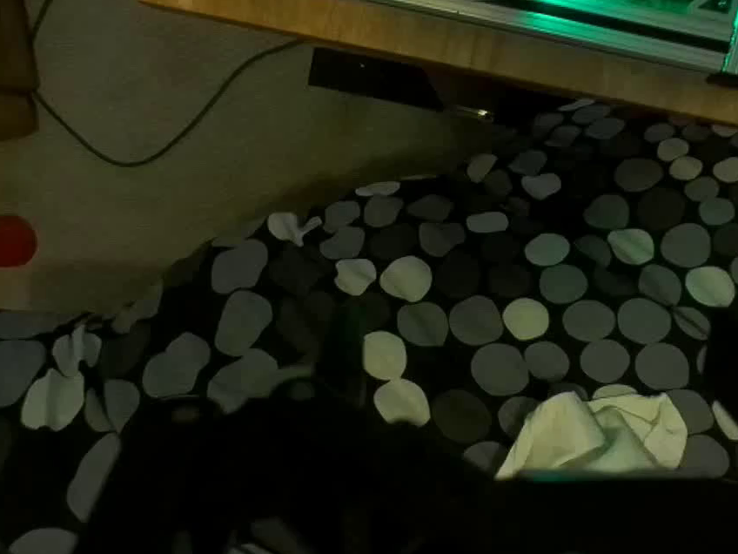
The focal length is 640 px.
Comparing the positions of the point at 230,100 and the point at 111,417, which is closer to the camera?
the point at 111,417

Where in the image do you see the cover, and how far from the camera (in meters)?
(590, 321), 0.572 meters

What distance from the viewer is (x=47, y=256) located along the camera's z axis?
1.516 m

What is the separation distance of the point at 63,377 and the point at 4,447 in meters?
0.093

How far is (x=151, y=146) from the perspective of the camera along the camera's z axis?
1.430 meters

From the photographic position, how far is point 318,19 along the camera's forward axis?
572 mm

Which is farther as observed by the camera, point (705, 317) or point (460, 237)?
point (460, 237)

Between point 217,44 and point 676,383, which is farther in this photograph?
point 217,44

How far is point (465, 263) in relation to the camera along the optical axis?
2.112ft

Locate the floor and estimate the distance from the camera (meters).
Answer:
(103, 239), 1.486 meters

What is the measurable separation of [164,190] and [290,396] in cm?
141.0

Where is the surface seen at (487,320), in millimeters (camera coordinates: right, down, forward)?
(115, 42, 611)

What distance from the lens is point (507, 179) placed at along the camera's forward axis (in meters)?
0.703

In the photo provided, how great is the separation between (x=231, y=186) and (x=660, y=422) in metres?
1.079

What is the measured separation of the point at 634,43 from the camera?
1.641 feet

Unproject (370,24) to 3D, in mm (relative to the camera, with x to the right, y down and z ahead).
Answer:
(2, -224, 564)

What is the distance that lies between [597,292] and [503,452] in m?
0.171

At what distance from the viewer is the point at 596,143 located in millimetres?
669

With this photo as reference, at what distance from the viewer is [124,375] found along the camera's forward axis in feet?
2.469
